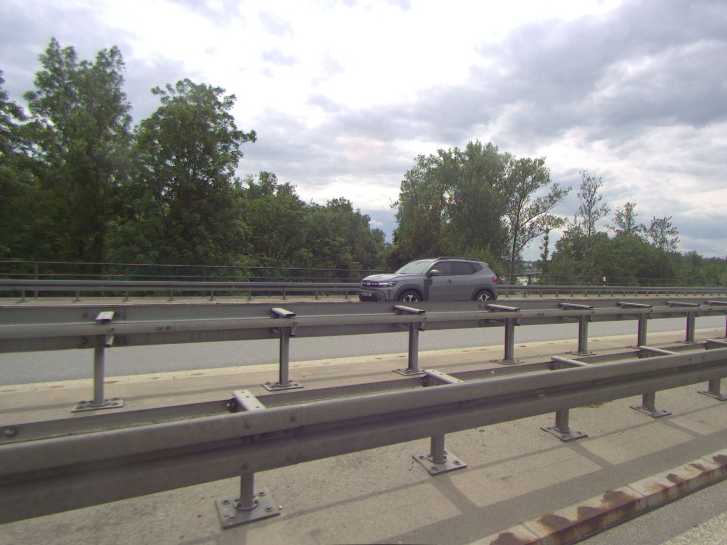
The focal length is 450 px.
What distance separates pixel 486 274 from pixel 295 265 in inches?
912

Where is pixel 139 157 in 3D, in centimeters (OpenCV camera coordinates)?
(-1045, -516, 2151)

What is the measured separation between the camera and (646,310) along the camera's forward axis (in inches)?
247

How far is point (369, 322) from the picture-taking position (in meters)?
4.60

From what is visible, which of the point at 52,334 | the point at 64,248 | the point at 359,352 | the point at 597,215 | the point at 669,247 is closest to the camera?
the point at 52,334

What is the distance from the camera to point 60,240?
3274 centimetres

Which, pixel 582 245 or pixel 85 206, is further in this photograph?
pixel 582 245

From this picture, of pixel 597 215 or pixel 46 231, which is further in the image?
pixel 597 215

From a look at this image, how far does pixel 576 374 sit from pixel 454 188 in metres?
66.3

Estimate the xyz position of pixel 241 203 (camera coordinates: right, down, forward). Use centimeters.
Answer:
(-724, -398, 2713)

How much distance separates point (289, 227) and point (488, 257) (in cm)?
1617

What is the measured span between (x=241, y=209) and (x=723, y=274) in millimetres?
82833

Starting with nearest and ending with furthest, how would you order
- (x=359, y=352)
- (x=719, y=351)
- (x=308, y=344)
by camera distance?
(x=719, y=351)
(x=359, y=352)
(x=308, y=344)

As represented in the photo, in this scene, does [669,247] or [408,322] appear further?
[669,247]

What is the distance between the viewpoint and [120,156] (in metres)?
24.6

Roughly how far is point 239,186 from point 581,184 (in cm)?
6733

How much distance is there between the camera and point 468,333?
7771 mm

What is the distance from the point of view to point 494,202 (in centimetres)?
6311

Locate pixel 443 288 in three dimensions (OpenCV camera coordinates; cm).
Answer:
(226, 44, 1249)

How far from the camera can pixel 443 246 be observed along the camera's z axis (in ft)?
113

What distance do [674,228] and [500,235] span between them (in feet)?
88.1

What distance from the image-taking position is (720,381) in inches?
207

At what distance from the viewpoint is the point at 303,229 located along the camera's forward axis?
37594mm
